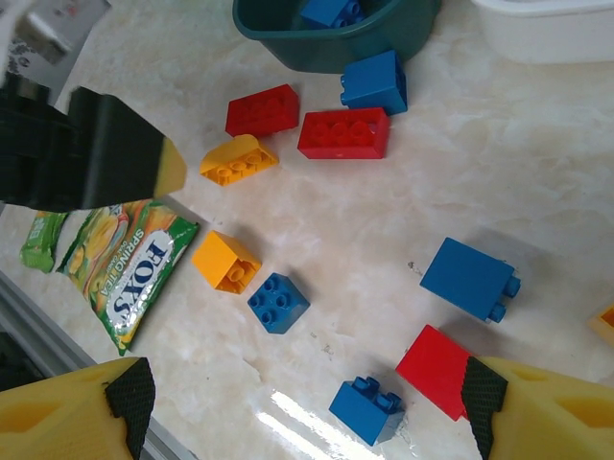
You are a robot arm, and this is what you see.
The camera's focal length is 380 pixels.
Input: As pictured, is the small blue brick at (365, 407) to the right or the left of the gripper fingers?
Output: Right.
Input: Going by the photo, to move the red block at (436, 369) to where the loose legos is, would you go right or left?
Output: Left.
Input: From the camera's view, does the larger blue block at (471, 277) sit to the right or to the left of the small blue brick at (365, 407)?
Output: Right.
